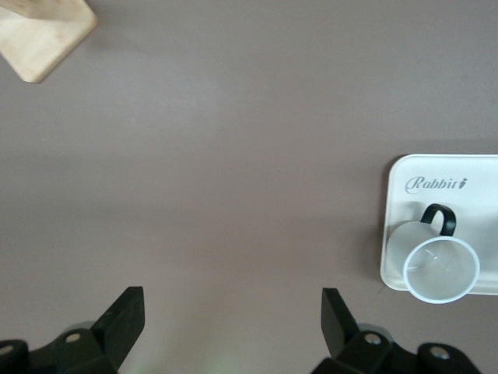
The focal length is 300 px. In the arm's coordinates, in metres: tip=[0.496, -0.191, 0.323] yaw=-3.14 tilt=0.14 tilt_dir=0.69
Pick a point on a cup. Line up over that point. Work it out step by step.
Cup: at (440, 267)
Going straight down, the gripper lands at: (266, 193)
Offset right in the picture ≈ 0.267 m
Offset up in the picture ≈ -0.112 m
Picture right, in the arm's axes = (cos(yaw), sin(yaw)) = (cos(-3.14), sin(-3.14)) = (-1.000, -0.002)
Picture up, in the arm's axes = (-sin(yaw), cos(yaw)) = (0.002, -1.000)
Move = offset right × picture right + offset up × picture up = 0.267 × (-1.000, -0.002) + (-0.112) × (0.002, -1.000) = (-0.267, 0.111) m
Target = tip + move = (0.496, -0.191) + (-0.267, 0.111) = (0.229, -0.080) m
Length of the move = √((-0.267)² + 0.111²) = 0.289 m
Already lined up (within 0.02 m)? 0.289 ≥ 0.02, so no
